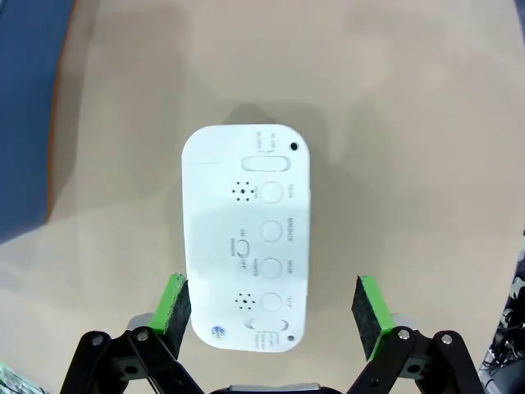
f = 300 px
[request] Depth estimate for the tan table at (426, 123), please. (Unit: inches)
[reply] 7.3in
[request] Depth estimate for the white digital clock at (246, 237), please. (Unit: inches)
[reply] 6.4in
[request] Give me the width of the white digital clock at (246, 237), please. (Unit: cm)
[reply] 7.1cm
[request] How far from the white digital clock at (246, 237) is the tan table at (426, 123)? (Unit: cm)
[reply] 14.9cm
